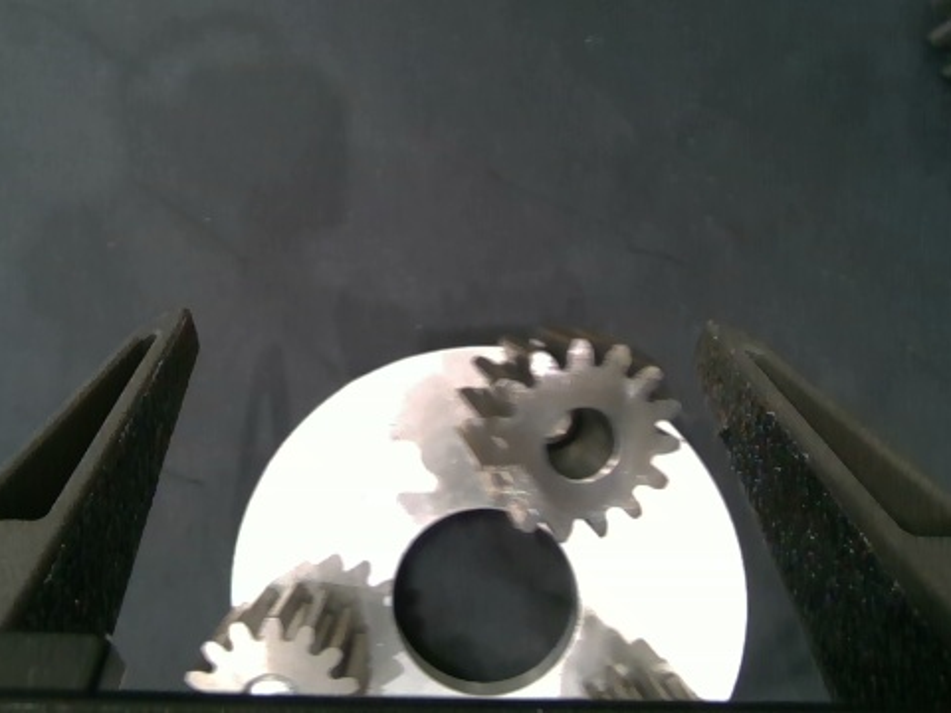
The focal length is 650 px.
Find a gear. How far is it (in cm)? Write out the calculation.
Pixel: (565, 438)
Edges: (464, 440), (678, 440)
Span in pixels = 678 - 464 = 214 px
Actual span: about 4.6 cm
Distance = focal length * actual span / span in pixels = 650 * 4.6 / 214 = 14.0 cm
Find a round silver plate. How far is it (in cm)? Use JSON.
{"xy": [373, 474], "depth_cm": 16.9}
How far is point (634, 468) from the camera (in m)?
0.14
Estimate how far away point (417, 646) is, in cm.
18.0
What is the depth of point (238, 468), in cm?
18.6
